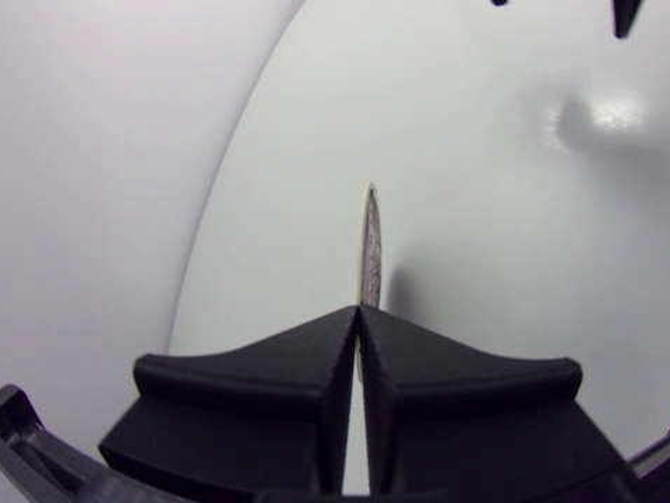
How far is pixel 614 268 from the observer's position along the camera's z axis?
4.30 inches

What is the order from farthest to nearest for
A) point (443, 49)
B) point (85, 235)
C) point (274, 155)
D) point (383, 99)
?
point (85, 235), point (274, 155), point (383, 99), point (443, 49)

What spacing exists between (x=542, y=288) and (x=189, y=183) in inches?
23.81

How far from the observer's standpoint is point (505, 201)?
164mm

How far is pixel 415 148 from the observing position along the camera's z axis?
22.6cm

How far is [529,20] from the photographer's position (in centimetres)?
16.4

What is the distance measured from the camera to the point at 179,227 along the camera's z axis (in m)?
0.573

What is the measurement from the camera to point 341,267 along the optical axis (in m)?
0.254

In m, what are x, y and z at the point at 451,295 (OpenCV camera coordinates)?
(0.068, 0.027, 0.177)

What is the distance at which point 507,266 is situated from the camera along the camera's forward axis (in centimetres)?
15.5

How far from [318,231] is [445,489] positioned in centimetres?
26.2

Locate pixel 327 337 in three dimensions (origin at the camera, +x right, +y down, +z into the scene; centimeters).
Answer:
(-0.2, 2.4, 8.6)

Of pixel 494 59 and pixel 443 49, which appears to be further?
pixel 443 49

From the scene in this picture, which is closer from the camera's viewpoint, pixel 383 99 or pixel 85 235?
pixel 383 99

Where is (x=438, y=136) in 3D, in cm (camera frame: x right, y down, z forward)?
(7.6, -8.4, 21.2)

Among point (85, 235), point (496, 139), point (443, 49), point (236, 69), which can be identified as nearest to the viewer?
point (496, 139)

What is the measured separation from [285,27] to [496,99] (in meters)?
0.658

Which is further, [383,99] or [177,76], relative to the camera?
[177,76]

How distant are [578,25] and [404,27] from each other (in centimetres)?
19.8

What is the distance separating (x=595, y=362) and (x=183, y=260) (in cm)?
64.8

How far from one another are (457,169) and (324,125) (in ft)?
0.620

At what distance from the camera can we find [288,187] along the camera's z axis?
35.3 centimetres

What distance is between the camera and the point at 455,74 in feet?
0.694
